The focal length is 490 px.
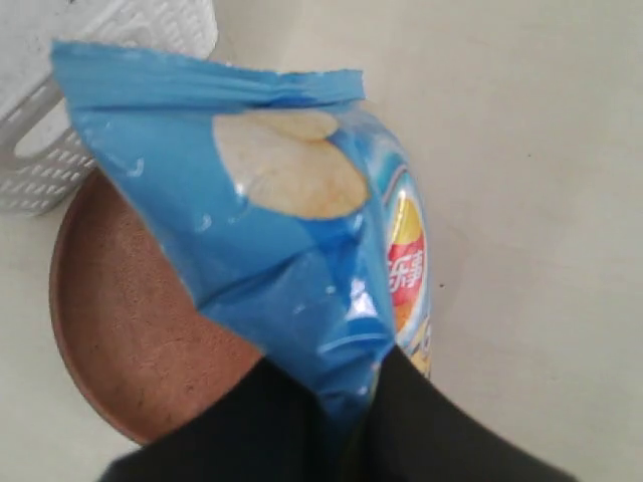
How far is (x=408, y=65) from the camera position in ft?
0.779

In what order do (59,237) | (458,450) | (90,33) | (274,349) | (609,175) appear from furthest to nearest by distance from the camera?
(609,175)
(59,237)
(90,33)
(274,349)
(458,450)

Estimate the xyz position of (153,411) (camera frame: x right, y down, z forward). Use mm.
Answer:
(-71, 79, 210)

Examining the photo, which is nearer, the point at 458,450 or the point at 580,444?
the point at 458,450

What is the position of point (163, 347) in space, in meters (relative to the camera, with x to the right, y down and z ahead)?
(-0.068, 0.054, 0.216)

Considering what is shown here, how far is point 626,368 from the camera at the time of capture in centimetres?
23.6

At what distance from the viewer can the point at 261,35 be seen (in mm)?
235

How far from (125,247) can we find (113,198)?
2.2 centimetres

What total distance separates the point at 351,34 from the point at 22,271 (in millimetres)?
186

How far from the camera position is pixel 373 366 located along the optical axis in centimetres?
8.9

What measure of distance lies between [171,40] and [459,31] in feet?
0.449

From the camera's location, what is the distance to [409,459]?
6.0 centimetres

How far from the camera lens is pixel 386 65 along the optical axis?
0.778 ft

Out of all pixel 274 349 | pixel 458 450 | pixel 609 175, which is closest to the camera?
pixel 458 450

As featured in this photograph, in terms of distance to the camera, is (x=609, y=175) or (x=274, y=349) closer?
(x=274, y=349)

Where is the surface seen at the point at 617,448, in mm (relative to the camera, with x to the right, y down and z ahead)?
(139, 106, 234)

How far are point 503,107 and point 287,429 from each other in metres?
0.210

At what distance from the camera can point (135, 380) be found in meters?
0.212

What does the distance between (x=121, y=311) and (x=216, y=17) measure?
141 millimetres

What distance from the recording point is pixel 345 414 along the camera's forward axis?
8.6 centimetres

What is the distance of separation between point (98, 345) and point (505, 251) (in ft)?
0.613

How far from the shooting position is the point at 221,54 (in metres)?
0.233
